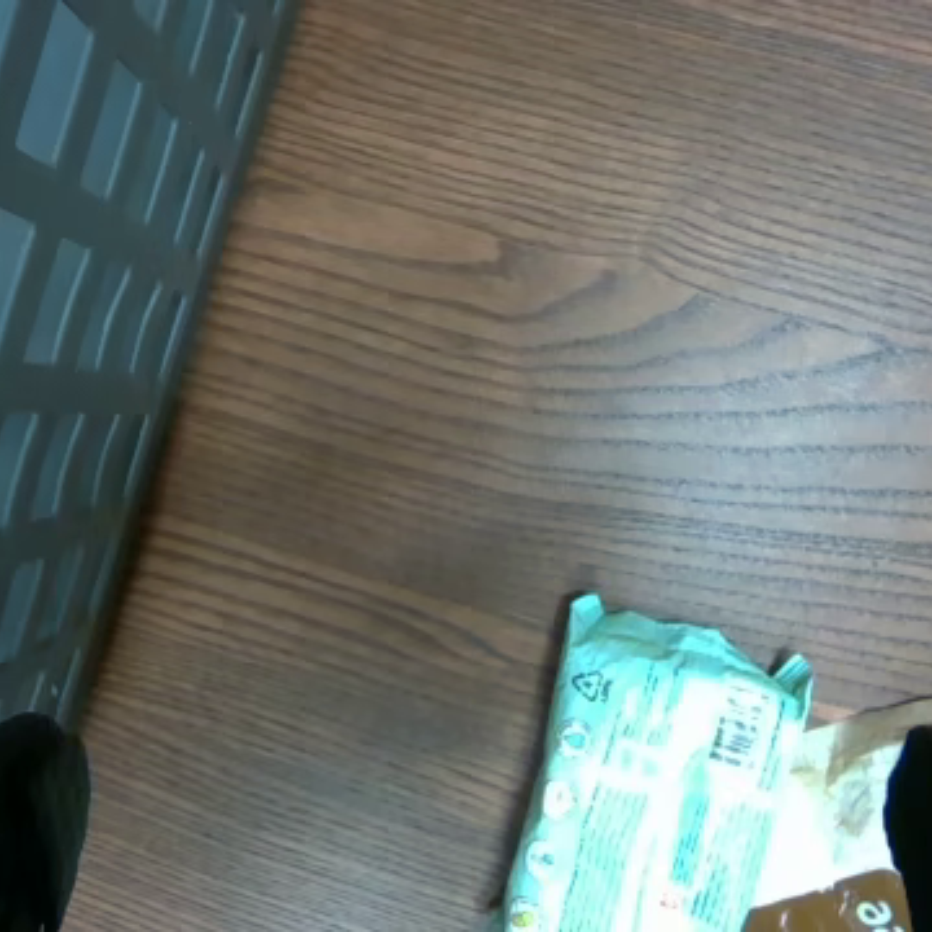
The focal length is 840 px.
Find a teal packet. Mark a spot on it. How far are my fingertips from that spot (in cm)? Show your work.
Where the fingertips would meet: at (465, 765), depth ≈ 9.5 cm
Teal packet: at (674, 728), depth ≈ 25.7 cm
Forward = object depth - fingertip depth = 25.7 - 9.5 = 16.2 cm
Right of the fingertips ≈ 6.2 cm
Down from the fingertips ≈ 4.6 cm
Total distance = √(forward² + right² + down²) = √(16.2² + 6.2² + 4.6²) = 17.9 cm
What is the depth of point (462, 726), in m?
0.286
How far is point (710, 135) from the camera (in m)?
0.276
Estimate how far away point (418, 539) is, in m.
0.285
